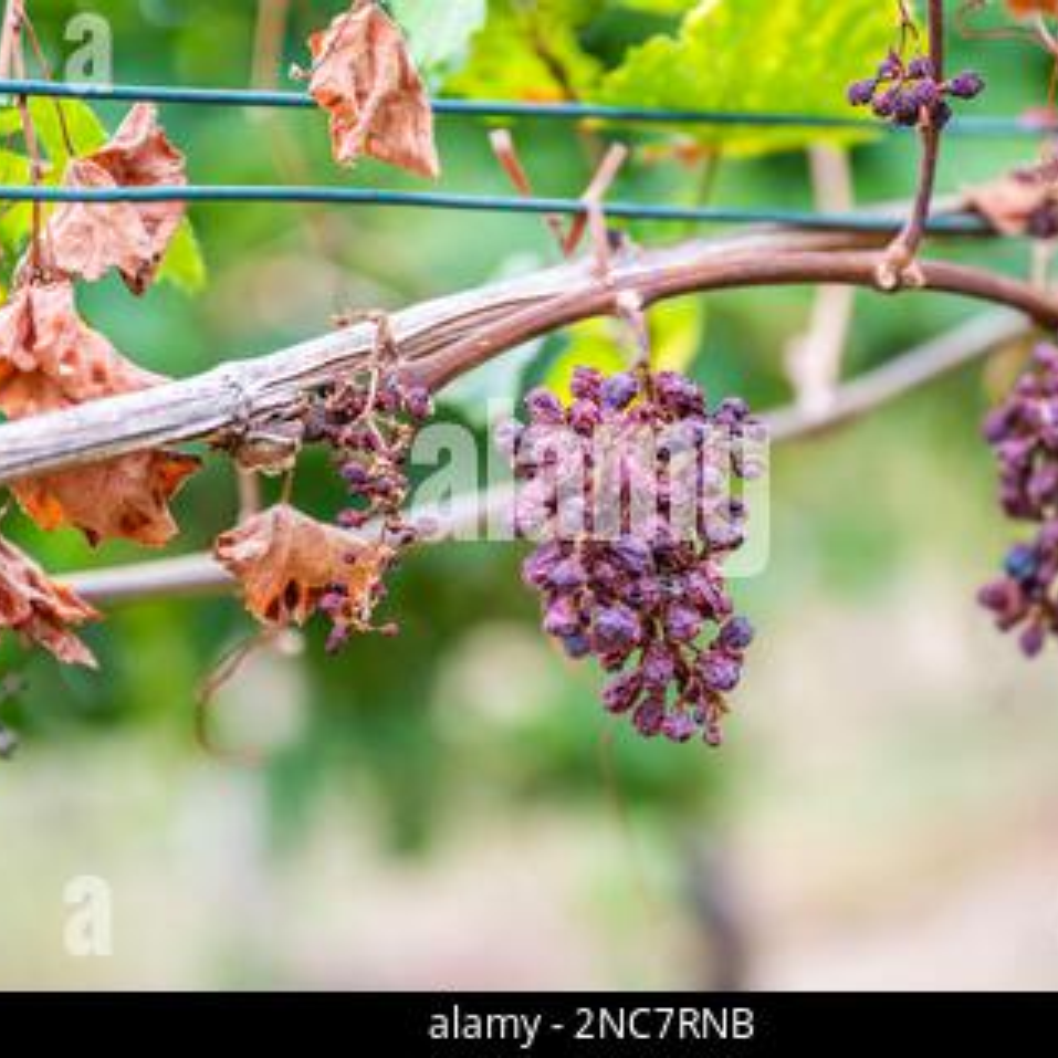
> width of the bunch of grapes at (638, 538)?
78 mm
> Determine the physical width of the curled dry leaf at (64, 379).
63 mm
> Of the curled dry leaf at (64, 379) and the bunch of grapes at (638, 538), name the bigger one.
the bunch of grapes
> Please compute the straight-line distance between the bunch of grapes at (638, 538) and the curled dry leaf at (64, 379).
216 mm
